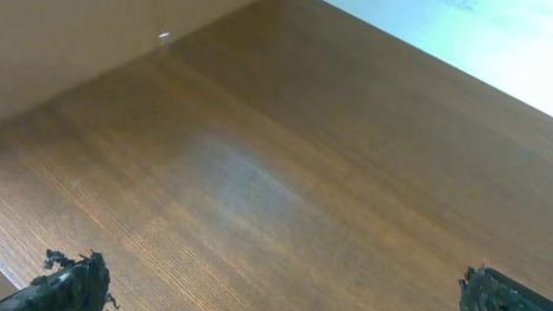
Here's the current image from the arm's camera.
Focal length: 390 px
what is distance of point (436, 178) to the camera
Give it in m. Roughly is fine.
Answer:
Approximately 0.58m
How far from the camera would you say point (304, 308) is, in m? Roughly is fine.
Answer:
Approximately 0.42m
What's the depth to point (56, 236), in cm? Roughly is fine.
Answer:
Approximately 43cm
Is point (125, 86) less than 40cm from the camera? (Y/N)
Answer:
N
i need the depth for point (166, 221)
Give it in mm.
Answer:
Approximately 465mm
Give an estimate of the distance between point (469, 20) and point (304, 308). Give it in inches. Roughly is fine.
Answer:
Approximately 26in
